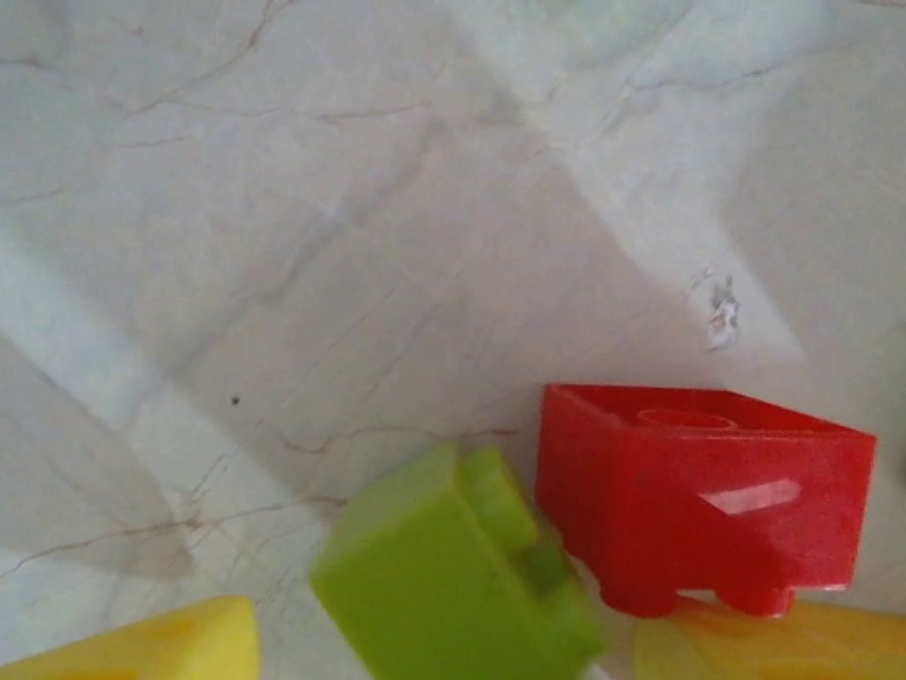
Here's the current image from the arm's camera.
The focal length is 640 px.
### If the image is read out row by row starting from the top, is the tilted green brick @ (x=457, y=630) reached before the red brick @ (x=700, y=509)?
no

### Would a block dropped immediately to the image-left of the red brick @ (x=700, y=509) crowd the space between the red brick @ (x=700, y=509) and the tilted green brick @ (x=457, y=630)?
yes

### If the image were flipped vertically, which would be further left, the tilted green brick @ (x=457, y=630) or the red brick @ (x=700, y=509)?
the tilted green brick

